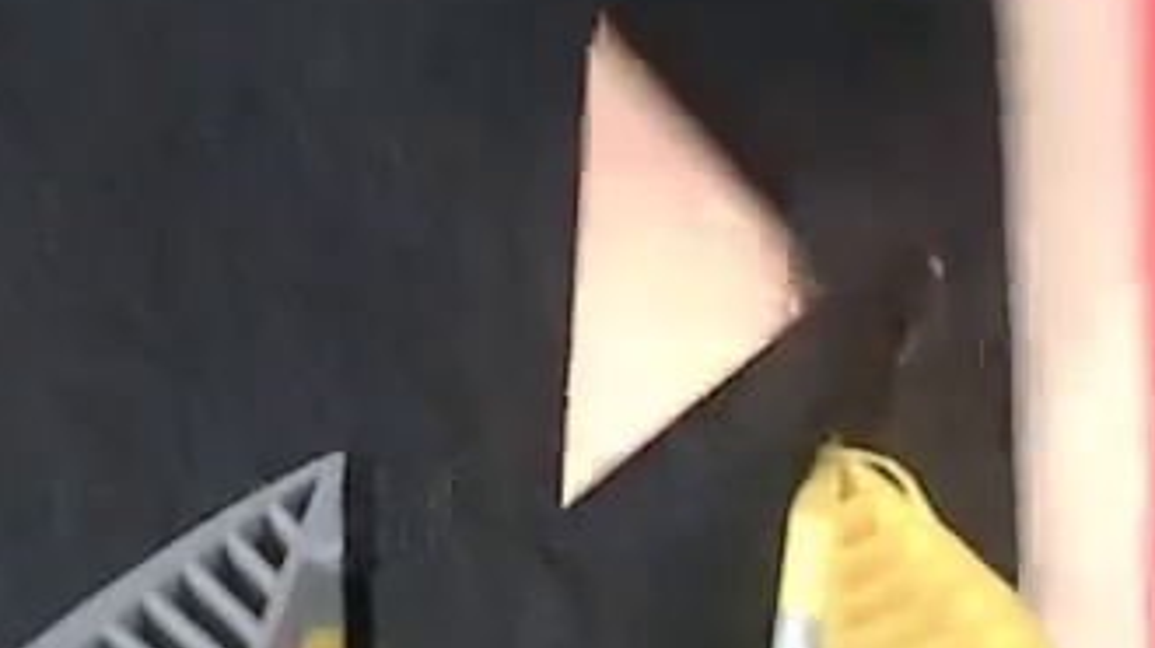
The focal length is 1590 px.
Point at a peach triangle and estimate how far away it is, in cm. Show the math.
Location: (666, 271)
Edges: (577, 258), (808, 271)
Size in the image = √((808 − 577)² + (271 − 258)²) = 231 px
Physical size ≈ 2.2 cm
Depth = focal length × physical size / size in the image = 1590 × 2.2 / 231 = 15.1 cm
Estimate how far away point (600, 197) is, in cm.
15.6
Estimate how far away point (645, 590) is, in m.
0.17
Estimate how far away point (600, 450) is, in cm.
16.1
